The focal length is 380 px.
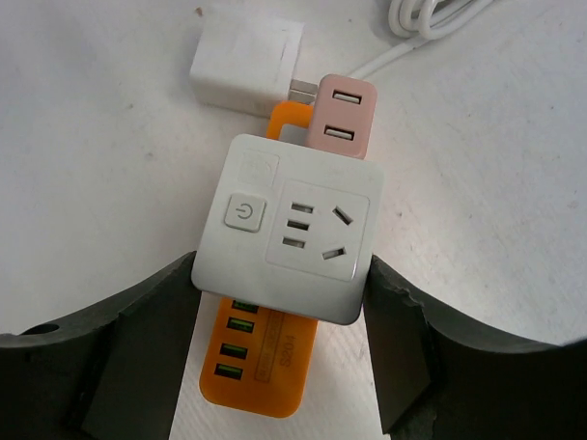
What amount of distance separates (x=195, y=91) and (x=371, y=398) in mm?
203

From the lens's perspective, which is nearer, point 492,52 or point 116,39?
point 116,39

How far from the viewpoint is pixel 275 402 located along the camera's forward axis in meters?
0.157

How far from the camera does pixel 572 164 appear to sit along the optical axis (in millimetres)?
250

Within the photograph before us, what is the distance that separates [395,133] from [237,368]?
17.1cm

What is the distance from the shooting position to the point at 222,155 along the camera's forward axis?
231mm

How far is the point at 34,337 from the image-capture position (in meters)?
0.070

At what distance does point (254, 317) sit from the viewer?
165 mm

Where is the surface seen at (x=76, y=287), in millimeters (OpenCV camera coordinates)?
(-119, 37, 207)

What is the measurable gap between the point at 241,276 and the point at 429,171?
0.162m

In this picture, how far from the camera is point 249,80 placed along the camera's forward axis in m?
0.209

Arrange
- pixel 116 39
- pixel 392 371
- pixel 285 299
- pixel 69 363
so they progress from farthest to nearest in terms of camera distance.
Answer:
1. pixel 116 39
2. pixel 285 299
3. pixel 392 371
4. pixel 69 363

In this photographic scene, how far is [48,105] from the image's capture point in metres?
0.228

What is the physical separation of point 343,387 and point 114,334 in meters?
0.160

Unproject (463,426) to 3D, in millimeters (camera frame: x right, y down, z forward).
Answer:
(29, 36, 64)

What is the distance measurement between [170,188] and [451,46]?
214 millimetres

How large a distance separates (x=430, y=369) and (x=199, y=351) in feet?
0.524

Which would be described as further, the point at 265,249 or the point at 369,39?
the point at 369,39

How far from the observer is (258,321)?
6.47 inches

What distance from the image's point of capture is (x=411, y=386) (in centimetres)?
8.4

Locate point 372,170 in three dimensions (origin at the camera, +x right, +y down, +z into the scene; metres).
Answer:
(0.028, -0.018, 0.134)

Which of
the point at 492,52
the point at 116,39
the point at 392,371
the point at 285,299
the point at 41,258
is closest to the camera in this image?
the point at 392,371
